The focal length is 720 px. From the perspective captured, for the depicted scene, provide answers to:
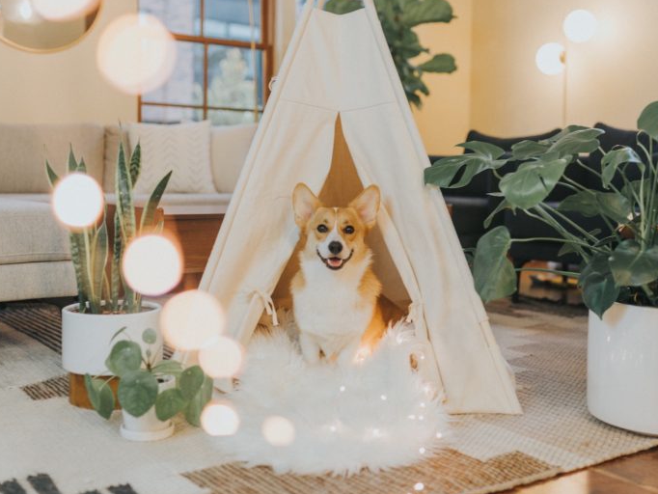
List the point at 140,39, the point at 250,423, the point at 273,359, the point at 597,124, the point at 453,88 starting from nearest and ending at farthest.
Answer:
the point at 250,423 < the point at 273,359 < the point at 597,124 < the point at 140,39 < the point at 453,88

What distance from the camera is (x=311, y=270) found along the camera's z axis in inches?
84.4

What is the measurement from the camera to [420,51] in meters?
5.42

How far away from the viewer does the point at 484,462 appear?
62.9 inches

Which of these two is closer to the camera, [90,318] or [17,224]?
[90,318]

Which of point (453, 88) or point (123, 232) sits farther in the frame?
point (453, 88)

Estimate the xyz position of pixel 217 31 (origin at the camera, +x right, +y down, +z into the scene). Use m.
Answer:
(-0.85, -1.65, 5.54)

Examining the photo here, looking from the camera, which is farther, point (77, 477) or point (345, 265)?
point (345, 265)

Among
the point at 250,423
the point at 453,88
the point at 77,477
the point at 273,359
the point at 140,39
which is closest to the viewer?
the point at 77,477

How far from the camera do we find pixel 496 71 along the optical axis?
6.42m

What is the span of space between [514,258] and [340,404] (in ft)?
7.56

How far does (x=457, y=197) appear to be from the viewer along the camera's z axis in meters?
4.73

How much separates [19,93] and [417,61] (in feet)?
10.7

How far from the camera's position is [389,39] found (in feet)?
17.7

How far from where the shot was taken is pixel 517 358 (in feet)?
8.42

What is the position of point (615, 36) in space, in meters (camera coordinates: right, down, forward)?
(2.17, -1.60, 5.42)

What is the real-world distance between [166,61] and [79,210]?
3582 mm

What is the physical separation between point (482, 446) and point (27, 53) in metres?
4.14

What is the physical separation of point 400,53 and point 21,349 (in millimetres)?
3782

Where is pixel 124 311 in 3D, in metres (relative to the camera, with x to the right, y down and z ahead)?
(-0.56, 0.17, 1.99)

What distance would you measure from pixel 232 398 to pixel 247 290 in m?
0.32

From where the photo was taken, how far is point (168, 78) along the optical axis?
531 centimetres

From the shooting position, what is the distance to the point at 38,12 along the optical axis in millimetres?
4664
